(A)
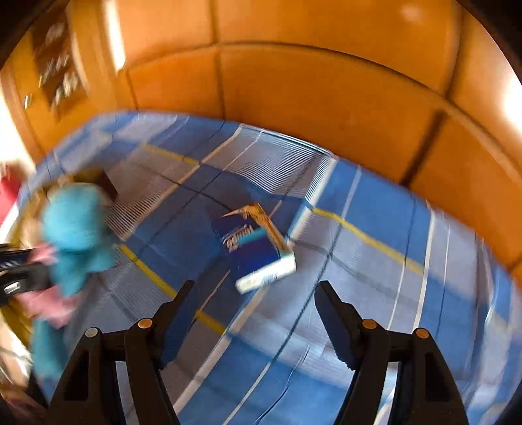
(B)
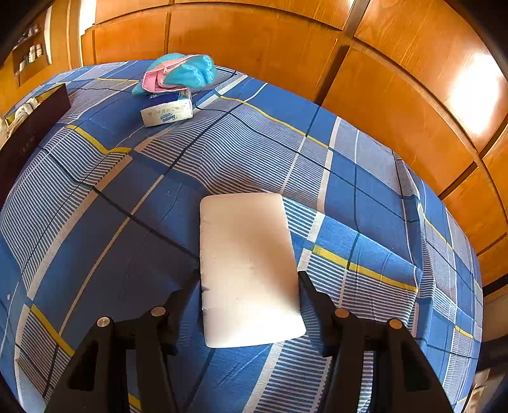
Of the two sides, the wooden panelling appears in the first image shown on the left.
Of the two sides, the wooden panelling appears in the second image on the right.
